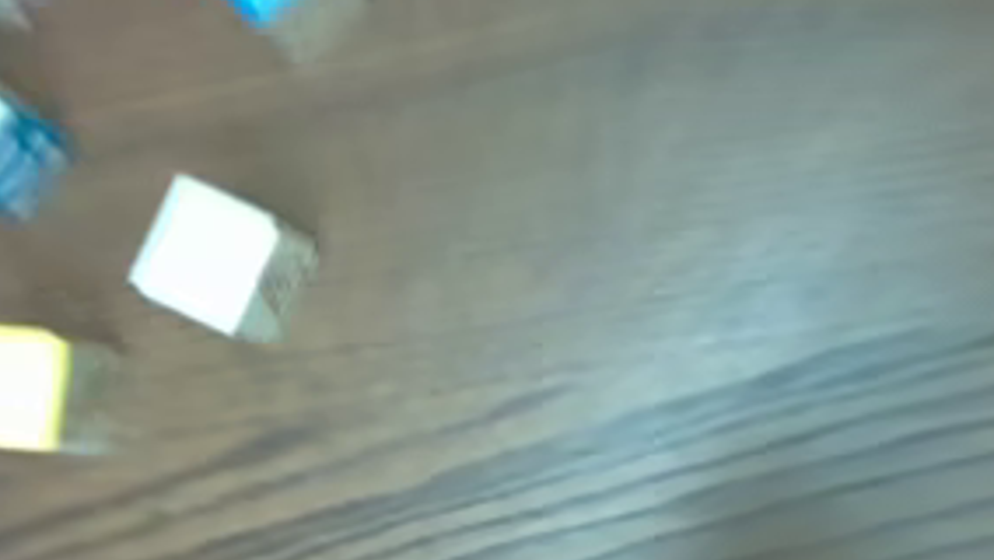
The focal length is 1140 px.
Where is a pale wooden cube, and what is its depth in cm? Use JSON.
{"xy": [222, 267], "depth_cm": 29.2}
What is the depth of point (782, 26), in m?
0.314
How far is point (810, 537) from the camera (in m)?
0.302
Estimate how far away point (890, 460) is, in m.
0.302
